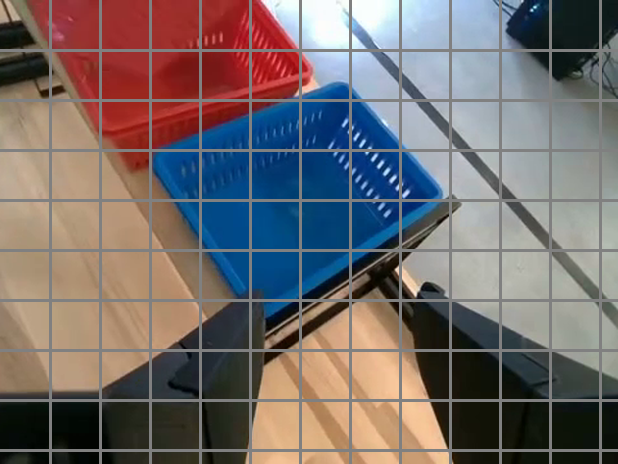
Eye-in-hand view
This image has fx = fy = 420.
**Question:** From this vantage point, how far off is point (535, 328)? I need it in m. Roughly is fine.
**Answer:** It's about 1.5 m away.

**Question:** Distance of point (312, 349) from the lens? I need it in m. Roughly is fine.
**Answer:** Approximately 0.4 m.

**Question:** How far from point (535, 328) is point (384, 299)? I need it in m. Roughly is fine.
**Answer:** 1.3 m

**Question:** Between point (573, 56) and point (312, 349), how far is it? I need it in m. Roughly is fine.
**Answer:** About 2.6 m, straight-line.

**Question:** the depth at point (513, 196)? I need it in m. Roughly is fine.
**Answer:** The depth is 1.8 m.

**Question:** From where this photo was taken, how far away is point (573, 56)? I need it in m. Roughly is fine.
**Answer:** I'd say 2.3 m.

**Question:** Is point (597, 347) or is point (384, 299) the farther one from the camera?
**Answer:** Point (597, 347) is deeper.

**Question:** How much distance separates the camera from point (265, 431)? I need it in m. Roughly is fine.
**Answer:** It's about 0.4 m away.

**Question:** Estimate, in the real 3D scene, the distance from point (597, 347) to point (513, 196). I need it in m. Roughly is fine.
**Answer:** ~0.7 m

